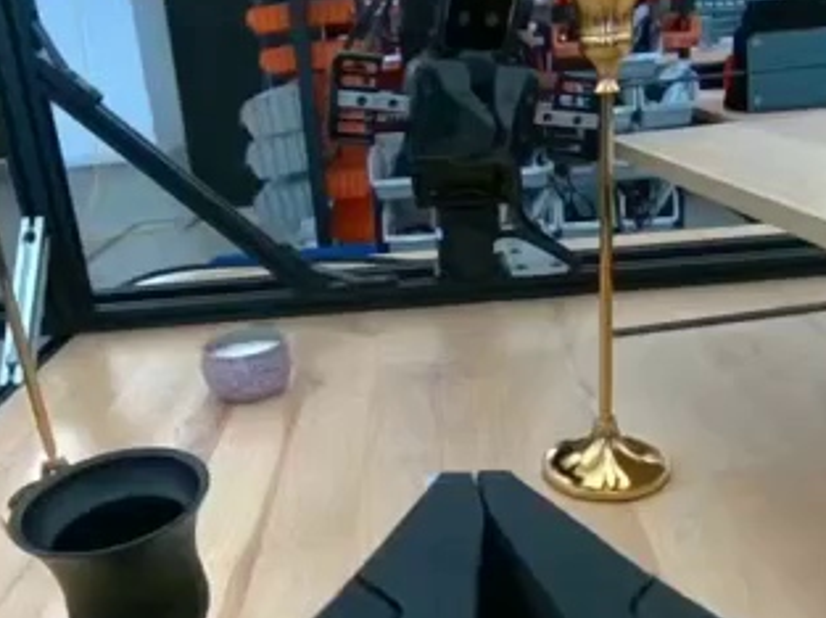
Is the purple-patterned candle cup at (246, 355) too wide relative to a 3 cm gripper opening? yep
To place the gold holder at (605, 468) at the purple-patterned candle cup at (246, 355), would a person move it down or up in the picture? up
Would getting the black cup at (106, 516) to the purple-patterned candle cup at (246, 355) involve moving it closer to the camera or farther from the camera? farther
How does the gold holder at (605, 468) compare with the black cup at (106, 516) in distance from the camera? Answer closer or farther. farther
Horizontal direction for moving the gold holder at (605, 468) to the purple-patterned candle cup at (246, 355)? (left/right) left
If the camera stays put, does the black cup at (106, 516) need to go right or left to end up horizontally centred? right
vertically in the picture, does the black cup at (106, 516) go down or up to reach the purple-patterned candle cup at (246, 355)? up
